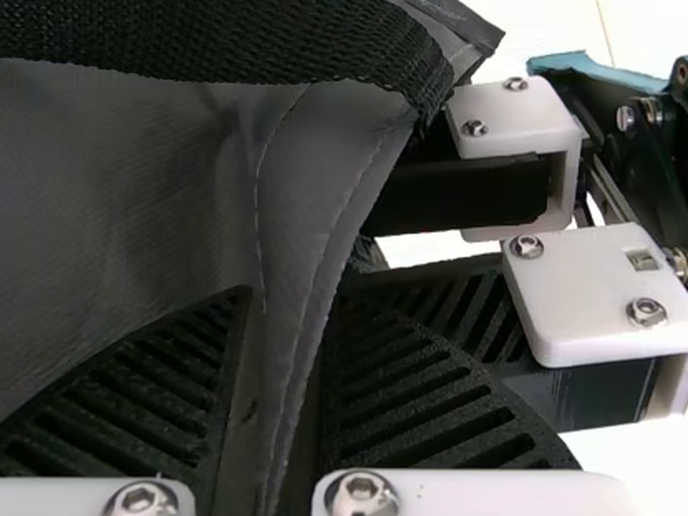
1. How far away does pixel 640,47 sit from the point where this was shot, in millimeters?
743 millimeters
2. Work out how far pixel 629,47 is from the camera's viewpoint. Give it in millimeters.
752 millimeters
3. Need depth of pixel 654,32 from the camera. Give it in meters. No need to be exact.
0.73 meters
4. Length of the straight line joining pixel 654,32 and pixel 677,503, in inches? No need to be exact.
20 inches
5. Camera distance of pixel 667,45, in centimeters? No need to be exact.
72 centimeters
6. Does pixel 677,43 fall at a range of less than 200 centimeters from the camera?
yes
